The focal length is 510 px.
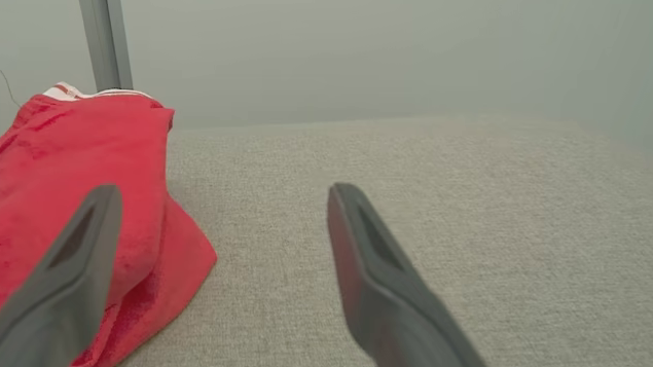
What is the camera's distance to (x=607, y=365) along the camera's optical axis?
0.24m

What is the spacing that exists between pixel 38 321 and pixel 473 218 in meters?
0.29

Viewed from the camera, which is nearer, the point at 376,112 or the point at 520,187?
the point at 520,187

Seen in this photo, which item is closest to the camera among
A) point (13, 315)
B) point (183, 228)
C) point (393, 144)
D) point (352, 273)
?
point (13, 315)

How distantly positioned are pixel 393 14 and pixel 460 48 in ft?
0.36

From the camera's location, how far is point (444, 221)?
32.3 centimetres

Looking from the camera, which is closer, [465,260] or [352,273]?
[352,273]

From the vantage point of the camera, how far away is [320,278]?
0.27m

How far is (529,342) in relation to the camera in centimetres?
25.0

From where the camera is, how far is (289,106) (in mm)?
750

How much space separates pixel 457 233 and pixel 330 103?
0.47m

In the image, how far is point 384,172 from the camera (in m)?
0.37

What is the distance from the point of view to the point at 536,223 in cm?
33.2

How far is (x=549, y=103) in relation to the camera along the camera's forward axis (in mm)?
815

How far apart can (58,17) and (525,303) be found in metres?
0.65

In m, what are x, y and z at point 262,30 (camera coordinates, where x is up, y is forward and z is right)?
(0.211, 0.686, -0.086)

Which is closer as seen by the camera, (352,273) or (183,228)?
(352,273)

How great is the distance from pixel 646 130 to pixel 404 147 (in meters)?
0.61

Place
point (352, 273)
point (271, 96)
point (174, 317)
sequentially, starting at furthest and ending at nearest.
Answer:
point (271, 96) > point (174, 317) > point (352, 273)

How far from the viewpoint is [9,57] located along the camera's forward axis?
2.108 feet

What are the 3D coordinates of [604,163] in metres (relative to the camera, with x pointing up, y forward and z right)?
(0.015, 0.416, 0.198)

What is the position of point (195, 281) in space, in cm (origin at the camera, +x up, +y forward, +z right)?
(-4.9, 24.7, -6.4)

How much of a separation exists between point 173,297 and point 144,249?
42 mm
